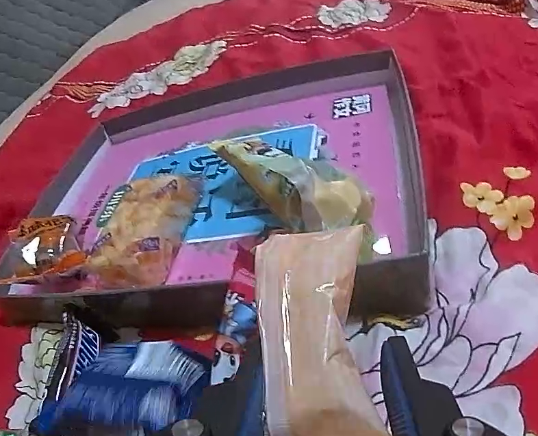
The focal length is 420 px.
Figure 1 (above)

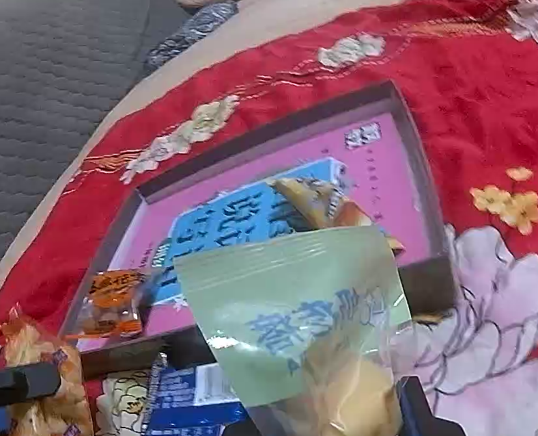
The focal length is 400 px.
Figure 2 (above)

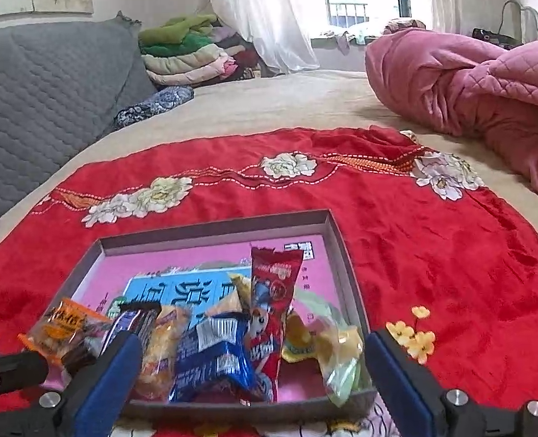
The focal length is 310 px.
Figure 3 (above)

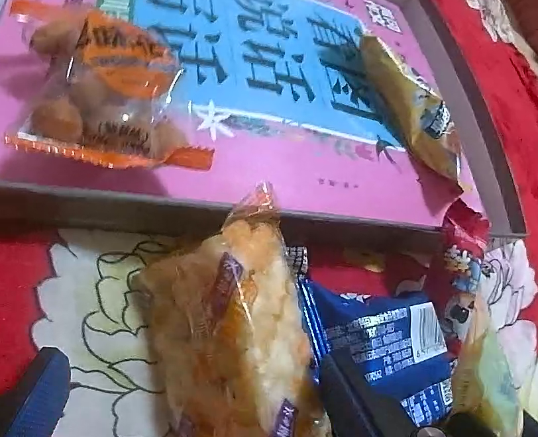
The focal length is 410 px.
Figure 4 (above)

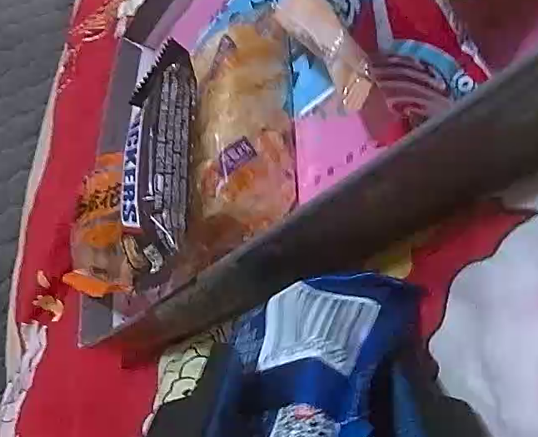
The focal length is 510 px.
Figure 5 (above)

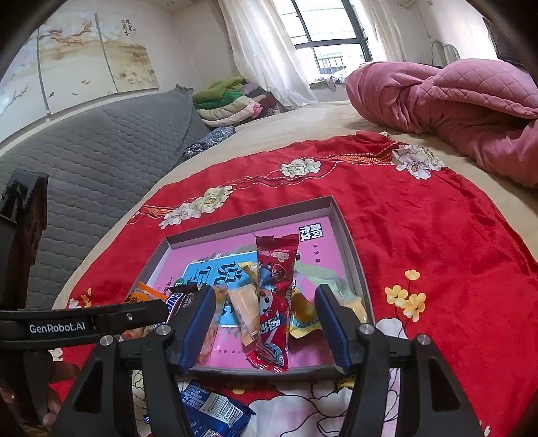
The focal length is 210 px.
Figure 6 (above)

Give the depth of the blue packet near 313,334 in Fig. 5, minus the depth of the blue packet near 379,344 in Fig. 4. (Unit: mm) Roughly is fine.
-26 millimeters
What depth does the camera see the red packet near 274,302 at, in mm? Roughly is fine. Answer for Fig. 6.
139 millimeters
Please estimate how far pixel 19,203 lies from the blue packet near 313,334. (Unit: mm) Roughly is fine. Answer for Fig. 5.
752 millimeters
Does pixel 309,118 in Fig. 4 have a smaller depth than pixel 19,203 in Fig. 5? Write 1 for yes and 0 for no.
1
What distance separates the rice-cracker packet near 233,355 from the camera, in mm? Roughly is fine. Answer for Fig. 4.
105 millimeters
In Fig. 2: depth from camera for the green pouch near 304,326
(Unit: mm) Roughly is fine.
86 millimeters
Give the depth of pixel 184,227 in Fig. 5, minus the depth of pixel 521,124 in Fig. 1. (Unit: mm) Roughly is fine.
-84 millimeters
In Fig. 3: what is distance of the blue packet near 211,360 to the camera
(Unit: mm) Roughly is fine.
189 millimeters
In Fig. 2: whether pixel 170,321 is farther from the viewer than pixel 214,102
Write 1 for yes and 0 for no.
0
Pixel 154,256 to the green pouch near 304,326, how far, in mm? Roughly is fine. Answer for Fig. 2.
303 millimeters
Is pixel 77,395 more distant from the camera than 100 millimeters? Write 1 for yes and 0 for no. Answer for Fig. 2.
1
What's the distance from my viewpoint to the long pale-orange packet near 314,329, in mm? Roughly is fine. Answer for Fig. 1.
104 millimeters
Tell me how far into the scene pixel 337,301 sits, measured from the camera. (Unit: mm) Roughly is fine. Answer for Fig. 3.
268 millimeters
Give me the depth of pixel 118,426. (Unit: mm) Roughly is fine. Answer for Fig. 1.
143 millimeters
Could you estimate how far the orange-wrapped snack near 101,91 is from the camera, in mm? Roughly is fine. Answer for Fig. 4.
114 millimeters
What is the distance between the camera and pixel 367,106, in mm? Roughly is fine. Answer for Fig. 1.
315 millimeters
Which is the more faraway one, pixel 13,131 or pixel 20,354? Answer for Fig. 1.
pixel 13,131
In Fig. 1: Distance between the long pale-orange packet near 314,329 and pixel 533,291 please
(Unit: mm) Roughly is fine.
115 millimeters
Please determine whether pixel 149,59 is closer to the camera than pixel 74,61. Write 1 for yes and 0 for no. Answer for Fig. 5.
1
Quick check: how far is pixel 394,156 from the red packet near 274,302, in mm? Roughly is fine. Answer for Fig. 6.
395 millimeters
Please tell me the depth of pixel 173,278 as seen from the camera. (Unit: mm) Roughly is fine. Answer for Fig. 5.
157 millimeters
